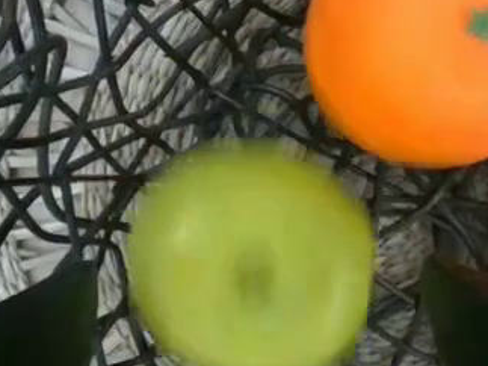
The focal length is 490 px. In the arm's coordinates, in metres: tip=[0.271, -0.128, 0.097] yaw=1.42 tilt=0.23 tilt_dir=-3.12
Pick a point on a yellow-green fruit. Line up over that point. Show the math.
Yellow-green fruit: at (248, 266)
Where the gripper would land: (255, 255)
Gap right in the image ≈ -0.002 m
Gap up in the image ≈ -0.003 m
Image right, in the arm's axes = (cos(yaw), sin(yaw)) = (cos(1.42), sin(1.42)) = (0.150, 0.989)
Image up, in the arm's axes = (-sin(yaw), cos(yaw)) = (-0.989, 0.150)
Move = gap right * image right + gap up * image up = -0.002 * (0.150, 0.989) + (-0.003) * (-0.989, 0.150) = (0.003, -0.002) m
Goal = tip + move = (0.271, -0.128) + (0.003, -0.002) = (0.274, -0.130) m
Distance to move = sqrt(0.003^2 + (-0.002)^2) = 0.004 m
Lined up before moving (within 0.02 m)? 0.004 < 0.02, so yes
